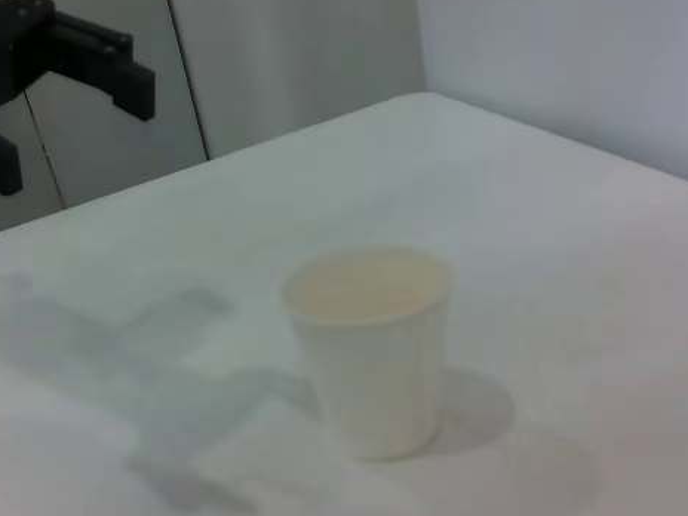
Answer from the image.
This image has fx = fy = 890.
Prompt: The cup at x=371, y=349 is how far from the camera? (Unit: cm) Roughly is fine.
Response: Looks like 37 centimeters.

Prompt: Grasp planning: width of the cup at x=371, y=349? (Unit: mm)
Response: Looks like 57 millimeters.

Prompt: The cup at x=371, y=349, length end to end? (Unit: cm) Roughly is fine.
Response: It's 10 centimeters long.

